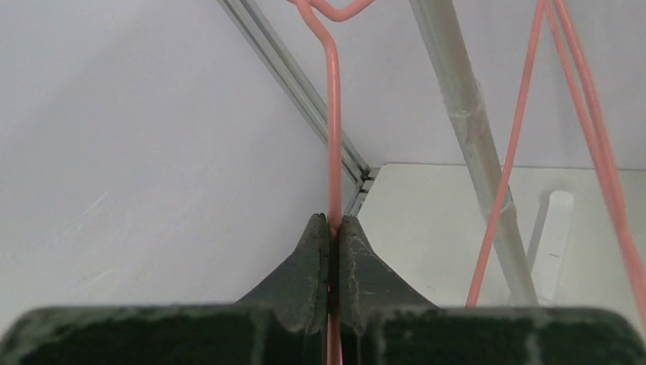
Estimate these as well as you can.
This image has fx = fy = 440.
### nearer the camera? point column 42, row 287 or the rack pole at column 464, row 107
The rack pole at column 464, row 107.

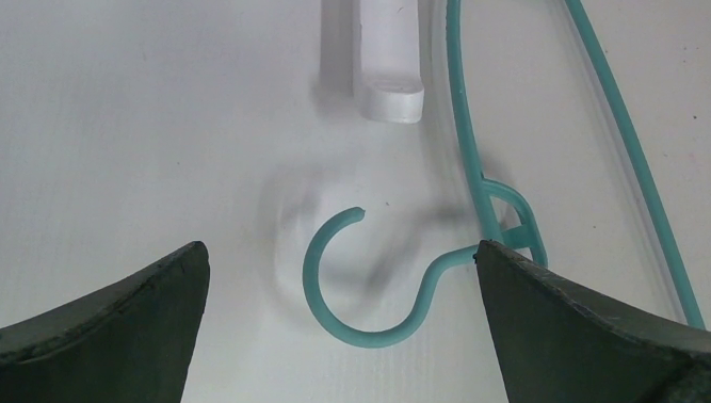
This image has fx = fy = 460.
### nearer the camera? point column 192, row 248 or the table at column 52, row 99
Point column 192, row 248.

